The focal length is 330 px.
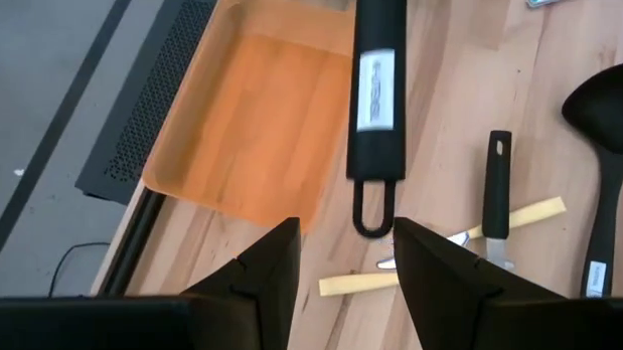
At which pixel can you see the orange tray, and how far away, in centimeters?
(237, 126), 41.8 centimeters

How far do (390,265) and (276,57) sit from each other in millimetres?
301

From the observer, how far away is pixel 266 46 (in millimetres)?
442

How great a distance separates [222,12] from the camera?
397mm

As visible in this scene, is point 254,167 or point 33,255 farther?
point 33,255

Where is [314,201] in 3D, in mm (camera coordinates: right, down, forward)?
(4, 32, 389)

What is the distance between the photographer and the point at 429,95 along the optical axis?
41.0 centimetres

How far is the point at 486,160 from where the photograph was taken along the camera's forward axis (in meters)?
0.384

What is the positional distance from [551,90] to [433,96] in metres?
0.147

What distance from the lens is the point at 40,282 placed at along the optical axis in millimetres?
1251

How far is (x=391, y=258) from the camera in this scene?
0.364 metres

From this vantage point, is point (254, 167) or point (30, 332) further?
point (254, 167)

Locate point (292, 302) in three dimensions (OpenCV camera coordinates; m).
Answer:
(-0.005, 0.036, 0.091)

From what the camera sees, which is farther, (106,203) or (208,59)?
(106,203)

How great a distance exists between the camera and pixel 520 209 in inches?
14.17

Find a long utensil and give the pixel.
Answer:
[376,85]

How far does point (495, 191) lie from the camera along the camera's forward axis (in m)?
0.348

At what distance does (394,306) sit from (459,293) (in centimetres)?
32.1

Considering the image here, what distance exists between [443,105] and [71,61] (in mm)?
1686
